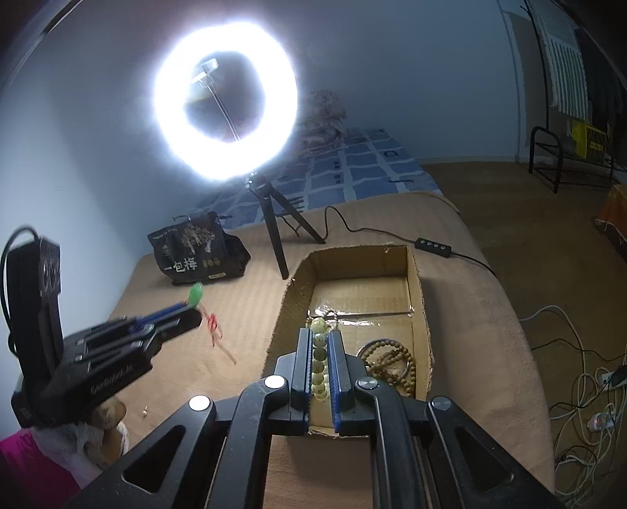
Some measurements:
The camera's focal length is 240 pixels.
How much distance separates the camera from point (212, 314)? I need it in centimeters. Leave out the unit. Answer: 43.4
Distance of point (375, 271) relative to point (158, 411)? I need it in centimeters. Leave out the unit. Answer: 44.3
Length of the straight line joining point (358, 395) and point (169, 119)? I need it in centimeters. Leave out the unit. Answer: 48.3
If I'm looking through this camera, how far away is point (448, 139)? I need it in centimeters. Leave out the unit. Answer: 133.2
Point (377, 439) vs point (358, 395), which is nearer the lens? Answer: point (377, 439)
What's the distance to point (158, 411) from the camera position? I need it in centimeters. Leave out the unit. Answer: 29.5
